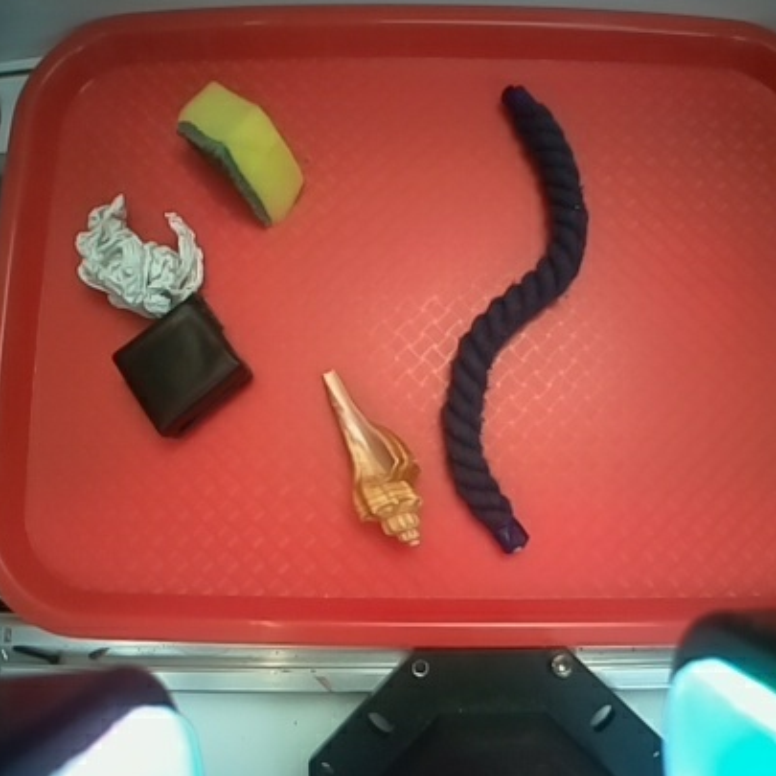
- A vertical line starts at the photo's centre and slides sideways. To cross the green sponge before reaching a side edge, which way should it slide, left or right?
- left
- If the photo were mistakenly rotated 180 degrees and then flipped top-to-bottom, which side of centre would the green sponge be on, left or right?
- right
